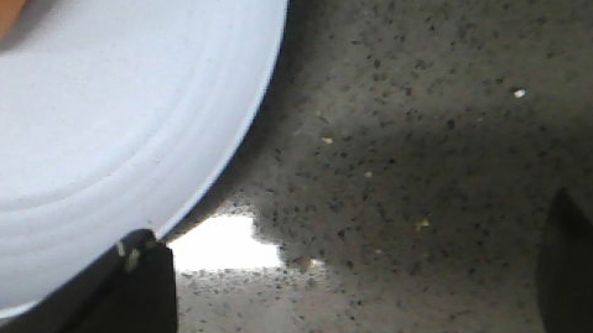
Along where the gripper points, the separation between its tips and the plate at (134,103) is 10.7 centimeters.
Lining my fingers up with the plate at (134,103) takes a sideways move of 7.8 centimeters to the left.
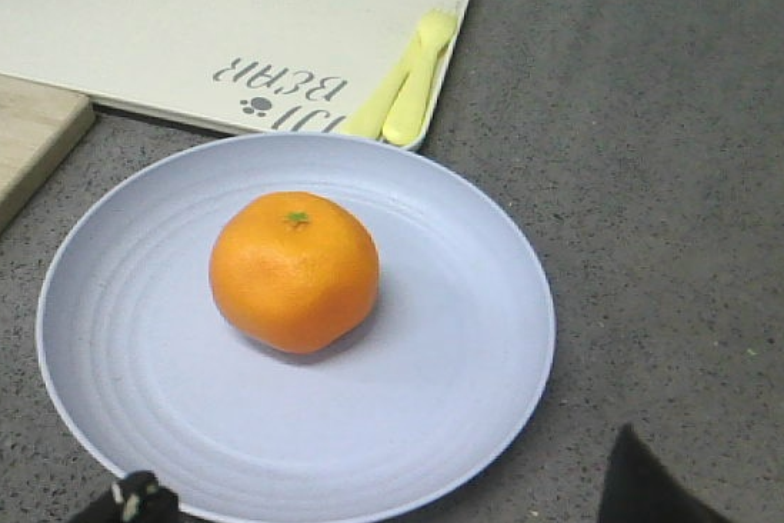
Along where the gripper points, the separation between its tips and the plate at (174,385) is 18.5 centimeters.
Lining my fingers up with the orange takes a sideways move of 3.6 centimeters to the left.
